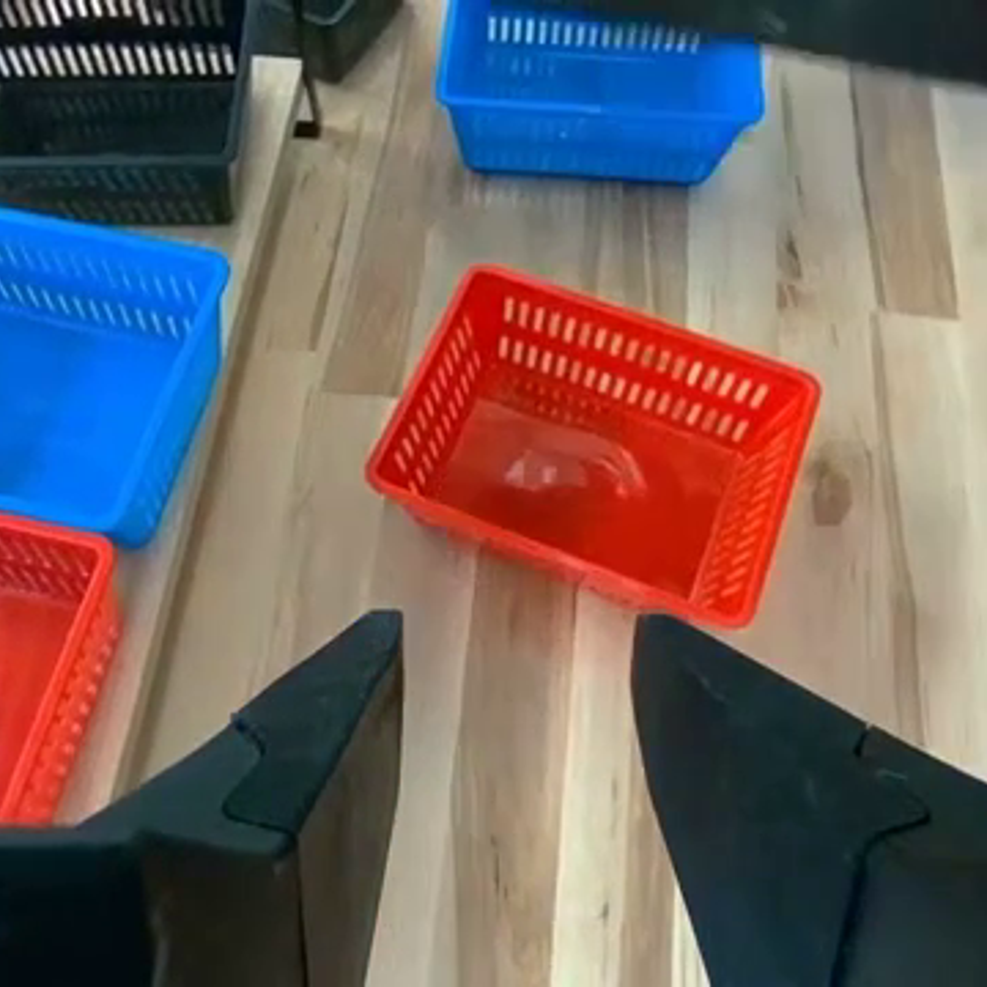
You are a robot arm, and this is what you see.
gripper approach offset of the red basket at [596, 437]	29.7 centimeters
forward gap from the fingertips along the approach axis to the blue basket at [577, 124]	36.3 centimeters
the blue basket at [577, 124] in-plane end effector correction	4.7 centimeters right; 8.1 centimeters up
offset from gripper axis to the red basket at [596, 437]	5.4 centimeters right; 5.5 centimeters down
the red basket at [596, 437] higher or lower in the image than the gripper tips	higher
